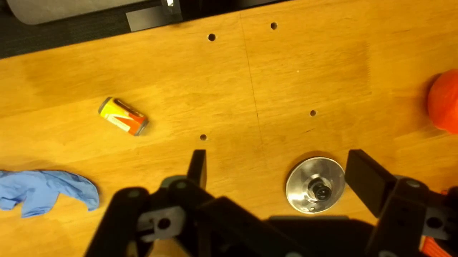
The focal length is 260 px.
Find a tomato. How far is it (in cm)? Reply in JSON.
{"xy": [445, 101], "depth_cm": 34.8}
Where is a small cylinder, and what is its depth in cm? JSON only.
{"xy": [123, 115], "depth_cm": 31.9}
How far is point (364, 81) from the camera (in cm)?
37.3
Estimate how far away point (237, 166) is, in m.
0.385
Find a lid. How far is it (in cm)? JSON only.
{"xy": [315, 185], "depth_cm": 39.7}
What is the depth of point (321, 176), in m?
0.399
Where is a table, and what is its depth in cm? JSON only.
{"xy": [171, 78], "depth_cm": 34.2}
